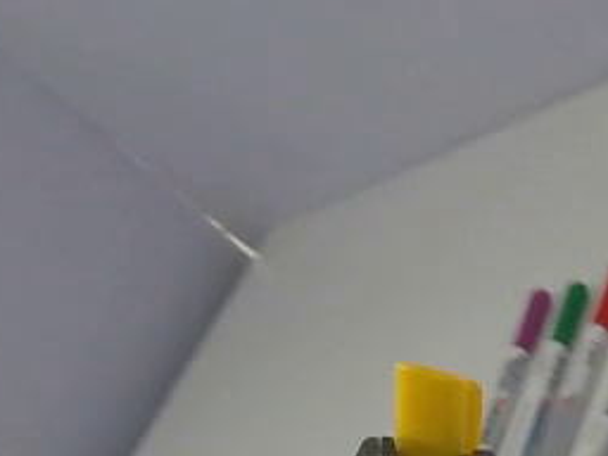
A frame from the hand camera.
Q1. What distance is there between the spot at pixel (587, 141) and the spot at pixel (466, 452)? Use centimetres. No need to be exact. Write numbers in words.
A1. Fifty-three centimetres

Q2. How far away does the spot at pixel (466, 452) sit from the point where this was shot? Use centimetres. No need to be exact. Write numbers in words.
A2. Fourteen centimetres

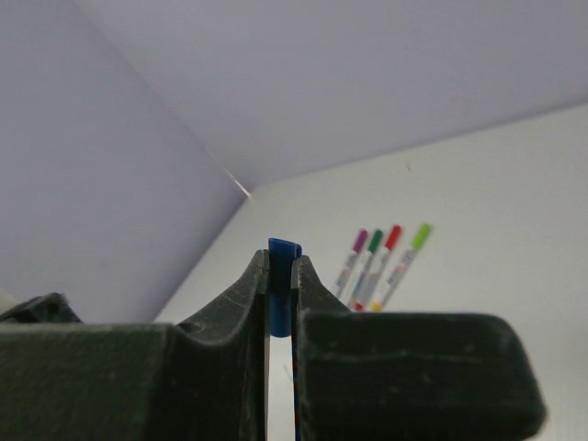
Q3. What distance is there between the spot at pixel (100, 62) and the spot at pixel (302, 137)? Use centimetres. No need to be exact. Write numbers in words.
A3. Forty-eight centimetres

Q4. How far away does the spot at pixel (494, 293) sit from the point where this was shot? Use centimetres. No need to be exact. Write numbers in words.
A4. Thirty-seven centimetres

